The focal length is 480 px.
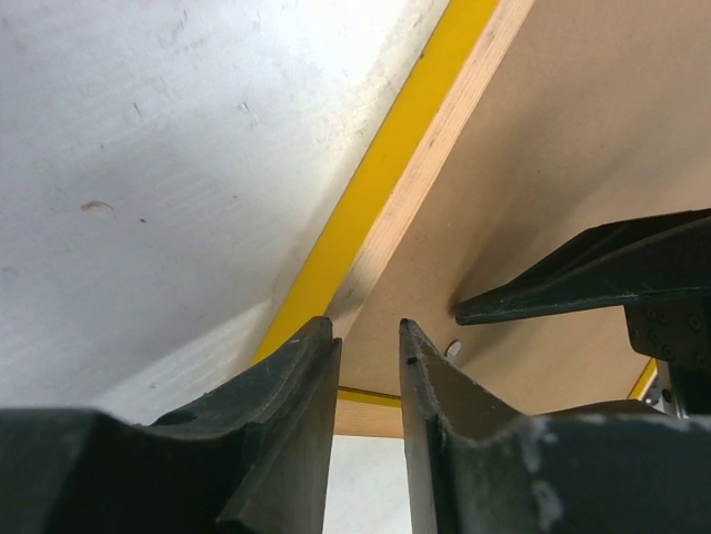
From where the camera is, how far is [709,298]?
6.46 inches

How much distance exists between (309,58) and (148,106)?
0.152 feet

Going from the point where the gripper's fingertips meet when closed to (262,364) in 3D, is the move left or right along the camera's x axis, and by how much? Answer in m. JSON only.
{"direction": "left", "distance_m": 0.023}

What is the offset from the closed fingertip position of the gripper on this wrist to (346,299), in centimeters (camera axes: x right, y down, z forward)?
(-0.6, -0.8, 0.9)

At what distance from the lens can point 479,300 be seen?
0.197m

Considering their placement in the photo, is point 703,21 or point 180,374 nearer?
point 180,374

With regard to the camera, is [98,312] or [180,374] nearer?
[98,312]

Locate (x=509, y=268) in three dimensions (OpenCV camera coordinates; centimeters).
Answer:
(7.4, 0.1, 22.8)

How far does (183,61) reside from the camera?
0.119 m

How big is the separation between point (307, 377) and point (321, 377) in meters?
0.014

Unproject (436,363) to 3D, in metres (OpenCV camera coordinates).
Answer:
(0.017, 0.020, 0.101)

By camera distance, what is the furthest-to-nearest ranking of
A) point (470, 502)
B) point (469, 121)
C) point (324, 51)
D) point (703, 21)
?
point (703, 21), point (469, 121), point (324, 51), point (470, 502)

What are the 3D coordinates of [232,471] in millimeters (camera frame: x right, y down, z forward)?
(-14, 23, 55)

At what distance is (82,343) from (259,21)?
9.6cm

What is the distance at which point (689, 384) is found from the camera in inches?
7.42

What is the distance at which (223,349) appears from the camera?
15.9cm

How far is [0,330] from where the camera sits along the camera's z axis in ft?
0.388

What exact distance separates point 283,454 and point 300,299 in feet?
0.286

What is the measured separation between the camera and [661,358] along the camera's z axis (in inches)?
7.62

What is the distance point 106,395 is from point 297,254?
0.070 metres

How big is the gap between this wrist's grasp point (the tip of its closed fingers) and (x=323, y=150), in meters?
0.057

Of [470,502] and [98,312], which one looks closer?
[470,502]

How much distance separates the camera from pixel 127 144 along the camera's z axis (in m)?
0.118

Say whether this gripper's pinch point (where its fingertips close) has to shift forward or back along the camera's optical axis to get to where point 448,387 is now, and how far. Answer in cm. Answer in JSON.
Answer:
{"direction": "back", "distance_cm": 6.1}

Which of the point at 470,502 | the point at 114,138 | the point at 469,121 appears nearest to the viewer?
the point at 470,502

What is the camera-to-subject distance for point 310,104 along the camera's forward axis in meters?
0.143

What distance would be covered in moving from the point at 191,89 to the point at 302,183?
43mm
